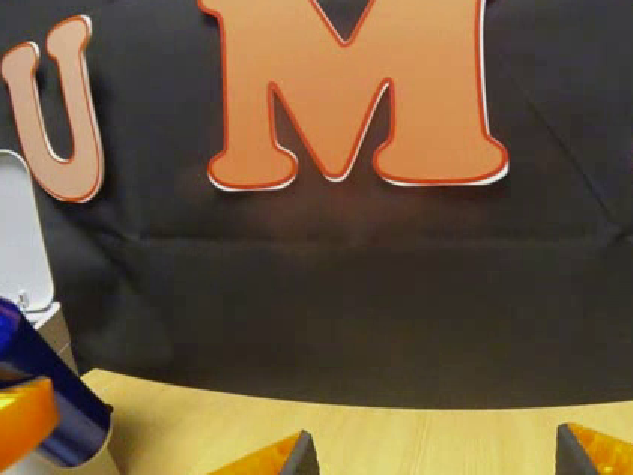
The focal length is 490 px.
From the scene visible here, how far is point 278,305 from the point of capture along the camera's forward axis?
63.1 centimetres

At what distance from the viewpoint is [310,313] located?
621 mm

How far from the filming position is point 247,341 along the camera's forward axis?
67.3cm

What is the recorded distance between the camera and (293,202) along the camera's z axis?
56.9 centimetres

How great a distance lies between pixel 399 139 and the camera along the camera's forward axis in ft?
1.66

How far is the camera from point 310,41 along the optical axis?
1.674 ft

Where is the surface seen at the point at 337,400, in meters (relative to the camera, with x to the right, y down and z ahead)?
(0.022, 0.268, 0.668)

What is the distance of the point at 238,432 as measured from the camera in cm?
62.2

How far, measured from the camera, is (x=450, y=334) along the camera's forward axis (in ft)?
1.88

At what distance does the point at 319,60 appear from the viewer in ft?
1.68

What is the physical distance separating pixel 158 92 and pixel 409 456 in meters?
0.61

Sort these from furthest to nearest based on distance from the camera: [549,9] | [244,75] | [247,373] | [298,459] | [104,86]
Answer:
[247,373]
[104,86]
[244,75]
[549,9]
[298,459]

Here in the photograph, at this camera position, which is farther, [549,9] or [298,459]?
[549,9]

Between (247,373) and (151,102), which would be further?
(247,373)

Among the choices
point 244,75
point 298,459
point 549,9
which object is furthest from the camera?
point 244,75

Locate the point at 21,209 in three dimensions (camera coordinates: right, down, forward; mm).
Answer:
(-328, -30, 459)

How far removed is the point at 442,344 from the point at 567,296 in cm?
17.1

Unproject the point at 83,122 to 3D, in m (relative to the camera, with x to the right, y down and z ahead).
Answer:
(-0.346, -0.180, 0.626)

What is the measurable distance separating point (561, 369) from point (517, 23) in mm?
487

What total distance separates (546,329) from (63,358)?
21.85 inches

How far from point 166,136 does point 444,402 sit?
549mm

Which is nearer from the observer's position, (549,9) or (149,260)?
(549,9)

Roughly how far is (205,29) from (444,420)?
65.8 cm
